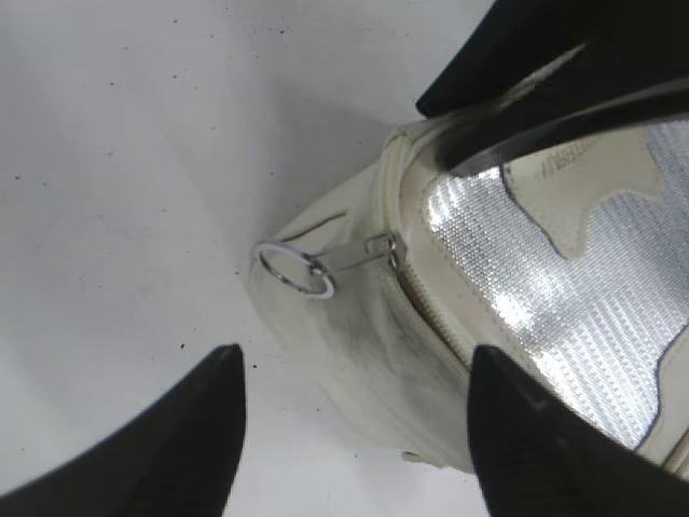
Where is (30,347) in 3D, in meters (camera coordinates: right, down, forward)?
(-0.134, 0.038, 0.231)

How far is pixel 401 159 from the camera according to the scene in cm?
16.4

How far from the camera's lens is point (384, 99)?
0.339 metres

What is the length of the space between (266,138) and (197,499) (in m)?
0.234

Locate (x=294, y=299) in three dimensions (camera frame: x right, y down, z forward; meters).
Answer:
(-0.021, 0.018, 0.230)

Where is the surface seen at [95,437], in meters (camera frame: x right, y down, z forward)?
(-0.108, 0.078, 0.236)

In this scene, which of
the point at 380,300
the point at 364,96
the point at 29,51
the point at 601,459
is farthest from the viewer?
the point at 364,96

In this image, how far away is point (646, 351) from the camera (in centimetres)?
19.6

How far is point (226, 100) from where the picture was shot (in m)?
0.291

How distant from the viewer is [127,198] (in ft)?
0.848

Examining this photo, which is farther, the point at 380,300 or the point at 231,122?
the point at 231,122

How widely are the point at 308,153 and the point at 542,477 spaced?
250mm

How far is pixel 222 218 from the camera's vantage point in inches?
10.93

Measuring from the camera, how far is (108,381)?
0.792 feet

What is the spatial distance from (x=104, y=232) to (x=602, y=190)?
0.216m

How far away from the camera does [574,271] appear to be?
0.189m

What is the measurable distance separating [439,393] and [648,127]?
14.1 centimetres

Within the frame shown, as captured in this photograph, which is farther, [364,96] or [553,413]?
[364,96]

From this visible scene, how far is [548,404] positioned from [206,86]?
0.252 m

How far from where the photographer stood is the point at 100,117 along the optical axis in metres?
0.260

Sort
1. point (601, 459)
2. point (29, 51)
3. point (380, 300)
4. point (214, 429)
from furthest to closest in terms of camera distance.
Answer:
point (29, 51)
point (380, 300)
point (214, 429)
point (601, 459)

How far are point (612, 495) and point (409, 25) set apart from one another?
348mm

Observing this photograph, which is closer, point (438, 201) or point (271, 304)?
point (438, 201)
